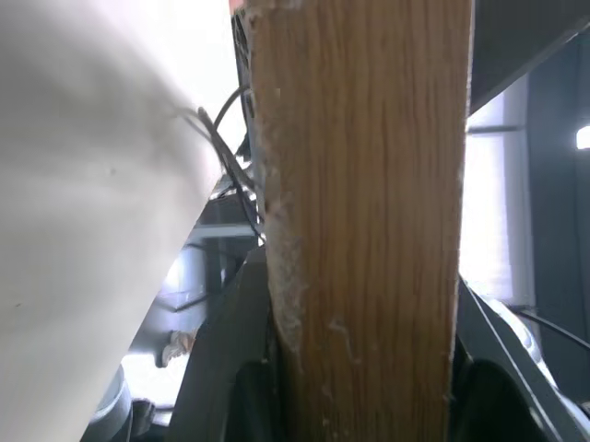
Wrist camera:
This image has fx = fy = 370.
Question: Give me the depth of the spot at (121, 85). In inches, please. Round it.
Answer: Depth: 7 in.

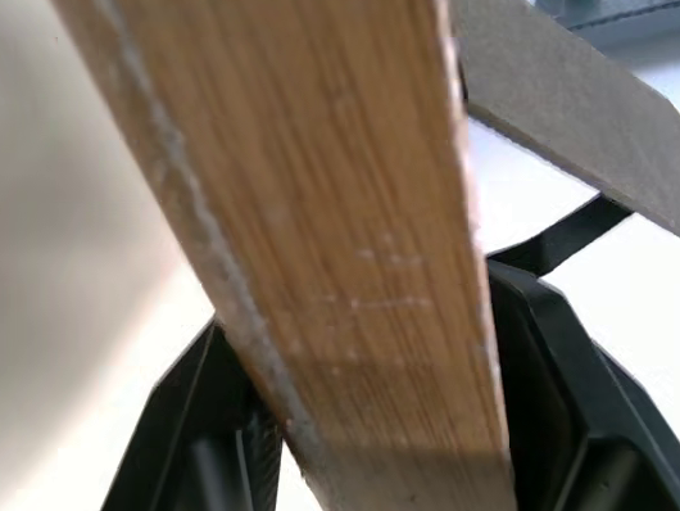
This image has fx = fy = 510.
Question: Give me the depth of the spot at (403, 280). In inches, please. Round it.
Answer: Depth: 2 in.

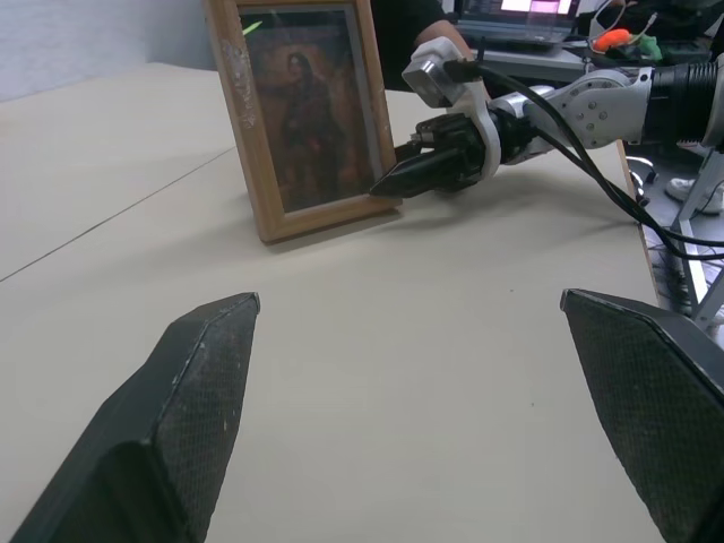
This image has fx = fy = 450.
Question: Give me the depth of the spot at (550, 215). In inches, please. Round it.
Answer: Depth: 15 in.

